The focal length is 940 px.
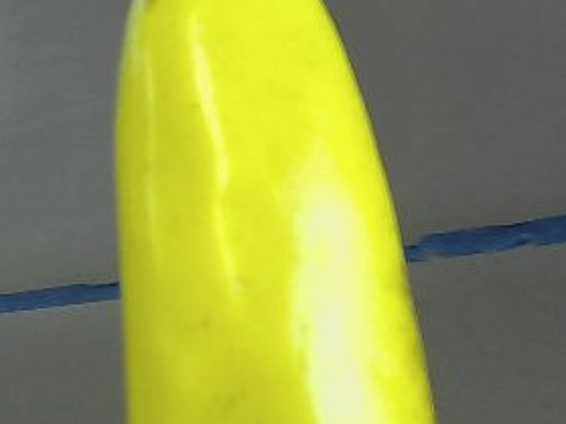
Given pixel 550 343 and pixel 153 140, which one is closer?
pixel 153 140

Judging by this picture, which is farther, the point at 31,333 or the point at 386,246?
the point at 31,333

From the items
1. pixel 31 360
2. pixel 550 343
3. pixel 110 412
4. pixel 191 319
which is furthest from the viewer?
pixel 31 360

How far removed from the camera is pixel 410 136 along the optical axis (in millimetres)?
385

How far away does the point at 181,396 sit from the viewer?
12.2 centimetres

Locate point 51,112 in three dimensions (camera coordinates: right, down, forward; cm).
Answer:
(-12.2, -5.3, 48.9)

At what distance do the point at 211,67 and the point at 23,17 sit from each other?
41.5 centimetres

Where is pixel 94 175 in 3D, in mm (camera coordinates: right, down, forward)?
(-95, -18, 464)

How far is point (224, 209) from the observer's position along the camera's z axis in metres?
0.126

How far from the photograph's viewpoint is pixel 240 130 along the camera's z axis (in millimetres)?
131

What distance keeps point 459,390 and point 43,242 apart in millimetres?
228

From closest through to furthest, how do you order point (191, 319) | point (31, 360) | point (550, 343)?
1. point (191, 319)
2. point (550, 343)
3. point (31, 360)

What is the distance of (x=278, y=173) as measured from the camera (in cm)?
12.8

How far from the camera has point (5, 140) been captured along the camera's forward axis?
0.502m

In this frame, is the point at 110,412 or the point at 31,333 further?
the point at 31,333

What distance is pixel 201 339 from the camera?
0.400 ft

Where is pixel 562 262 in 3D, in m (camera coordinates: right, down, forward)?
(0.099, 0.018, 0.344)

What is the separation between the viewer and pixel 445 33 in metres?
0.388

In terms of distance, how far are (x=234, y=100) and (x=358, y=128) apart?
0.020 metres

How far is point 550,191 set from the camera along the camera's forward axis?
0.353 meters

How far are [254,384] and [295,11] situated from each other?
6.1 cm

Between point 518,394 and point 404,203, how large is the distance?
0.086 metres
